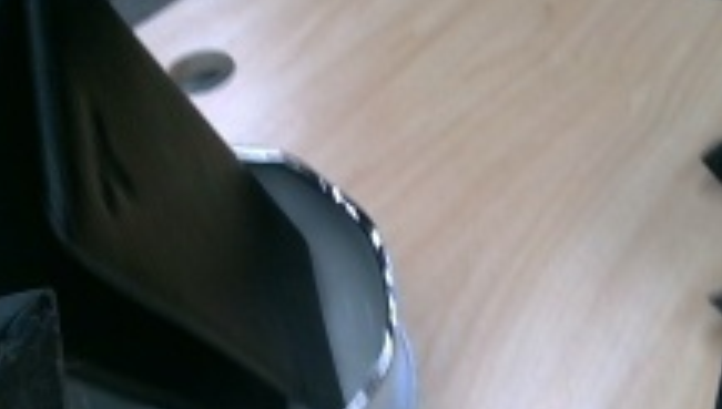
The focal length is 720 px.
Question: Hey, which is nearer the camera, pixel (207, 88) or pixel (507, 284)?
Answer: pixel (507, 284)

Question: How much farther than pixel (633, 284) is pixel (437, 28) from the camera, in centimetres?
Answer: about 15.6 centimeters

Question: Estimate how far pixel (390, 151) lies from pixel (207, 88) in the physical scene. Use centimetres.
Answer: about 14.0 centimeters

